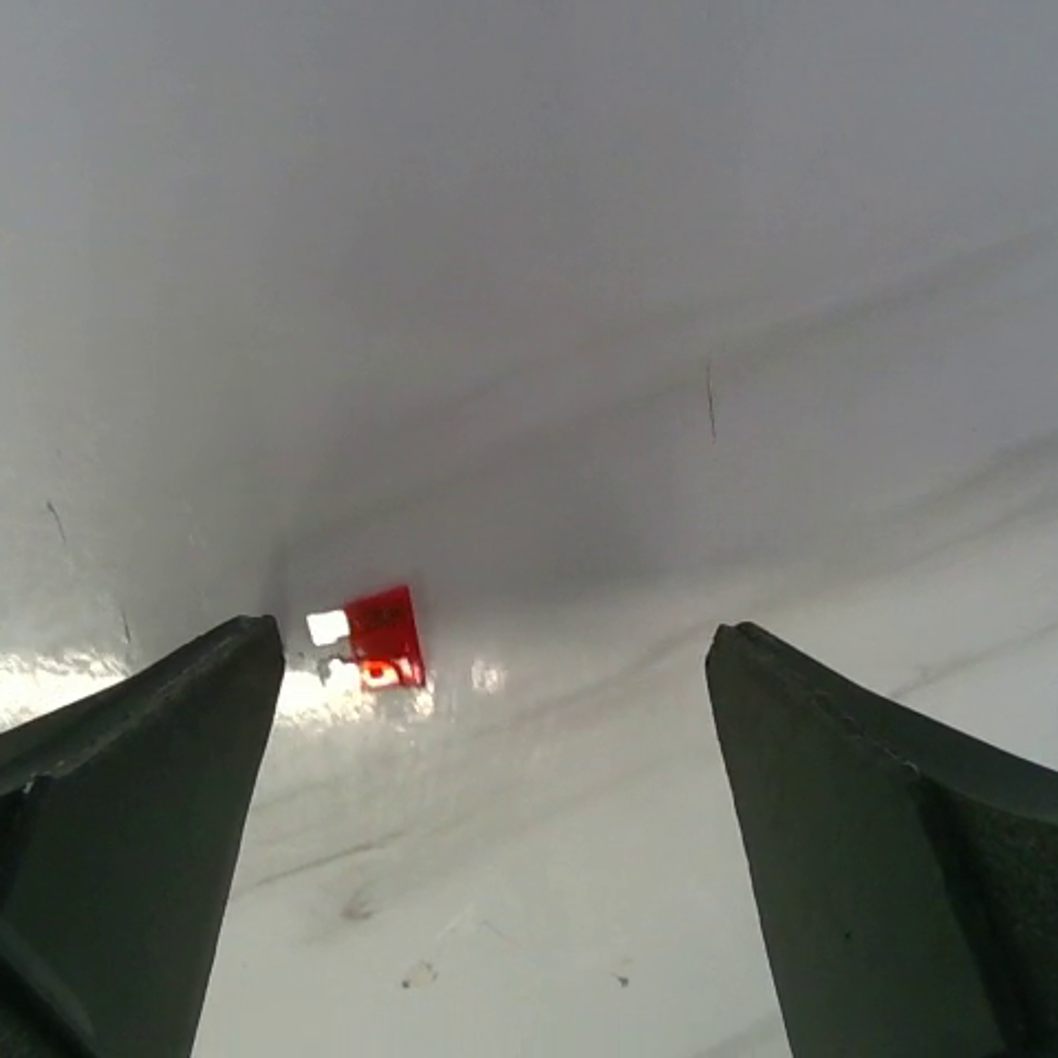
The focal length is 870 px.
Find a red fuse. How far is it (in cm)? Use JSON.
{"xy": [384, 640], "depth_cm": 15.7}
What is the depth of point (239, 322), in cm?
13.3
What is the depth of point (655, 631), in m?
0.168
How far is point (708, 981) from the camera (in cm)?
20.3
